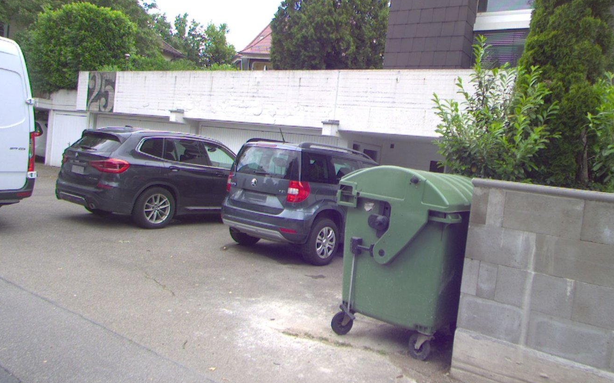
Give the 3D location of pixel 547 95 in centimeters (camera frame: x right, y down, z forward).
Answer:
(244, -93, 442)

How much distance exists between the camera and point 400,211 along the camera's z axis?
11.2 feet

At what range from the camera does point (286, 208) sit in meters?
6.27

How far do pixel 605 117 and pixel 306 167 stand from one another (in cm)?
360

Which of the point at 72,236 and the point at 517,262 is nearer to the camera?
the point at 517,262

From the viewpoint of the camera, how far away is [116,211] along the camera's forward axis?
7733 mm

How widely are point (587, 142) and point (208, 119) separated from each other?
1009 centimetres

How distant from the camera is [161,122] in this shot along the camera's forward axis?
50.0 ft

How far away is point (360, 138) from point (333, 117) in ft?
3.47

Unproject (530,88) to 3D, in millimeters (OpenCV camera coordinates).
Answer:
(2499, -1113, 4890)

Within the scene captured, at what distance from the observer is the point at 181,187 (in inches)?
333

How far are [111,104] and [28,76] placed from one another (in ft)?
30.3

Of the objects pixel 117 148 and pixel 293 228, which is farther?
pixel 117 148

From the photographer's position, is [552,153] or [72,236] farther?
[72,236]

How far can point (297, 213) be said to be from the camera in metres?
6.24

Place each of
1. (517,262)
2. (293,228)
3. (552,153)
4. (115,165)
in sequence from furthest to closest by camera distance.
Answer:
(115,165)
(293,228)
(552,153)
(517,262)

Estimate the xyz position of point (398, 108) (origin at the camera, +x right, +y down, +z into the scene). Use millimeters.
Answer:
(1942, -1685, 9514)

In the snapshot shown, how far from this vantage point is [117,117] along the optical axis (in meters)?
16.7

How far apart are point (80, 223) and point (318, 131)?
221 inches

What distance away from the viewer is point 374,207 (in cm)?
371

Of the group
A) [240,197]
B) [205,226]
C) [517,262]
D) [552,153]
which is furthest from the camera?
[205,226]

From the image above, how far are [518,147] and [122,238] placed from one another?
5631 mm

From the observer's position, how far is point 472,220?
10.5ft
